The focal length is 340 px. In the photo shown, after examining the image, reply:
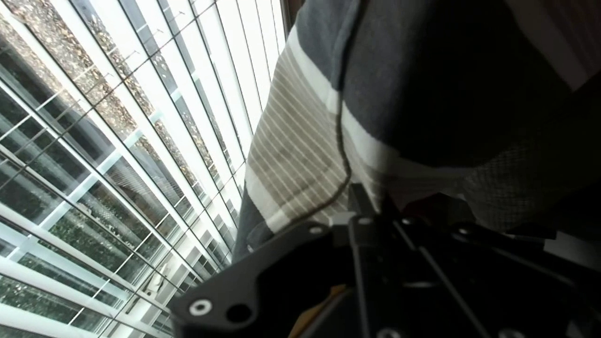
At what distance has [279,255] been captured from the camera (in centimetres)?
10.6

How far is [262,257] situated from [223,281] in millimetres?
14

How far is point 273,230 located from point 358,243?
0.061m

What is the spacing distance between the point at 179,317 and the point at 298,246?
0.042m

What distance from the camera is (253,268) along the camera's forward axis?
0.327ft

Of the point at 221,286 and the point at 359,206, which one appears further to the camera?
the point at 359,206

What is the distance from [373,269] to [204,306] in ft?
0.146

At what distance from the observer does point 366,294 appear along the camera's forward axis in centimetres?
8.2

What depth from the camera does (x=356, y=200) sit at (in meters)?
0.149

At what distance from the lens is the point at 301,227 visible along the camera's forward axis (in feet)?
0.397

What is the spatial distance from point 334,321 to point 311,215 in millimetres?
71

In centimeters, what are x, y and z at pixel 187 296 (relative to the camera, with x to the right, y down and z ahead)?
(-3.0, 3.3, 8.9)

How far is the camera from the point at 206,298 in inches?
3.46

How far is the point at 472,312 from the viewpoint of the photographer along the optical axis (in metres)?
0.076

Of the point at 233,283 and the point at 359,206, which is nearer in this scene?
the point at 233,283

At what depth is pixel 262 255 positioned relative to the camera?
0.349 feet

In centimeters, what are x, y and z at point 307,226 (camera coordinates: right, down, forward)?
(0.1, 2.0, 12.1)

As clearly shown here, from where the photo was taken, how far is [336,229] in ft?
0.428

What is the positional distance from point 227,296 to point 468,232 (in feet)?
0.273

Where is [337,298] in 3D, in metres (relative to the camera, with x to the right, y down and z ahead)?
(0.009, 0.034, 0.092)
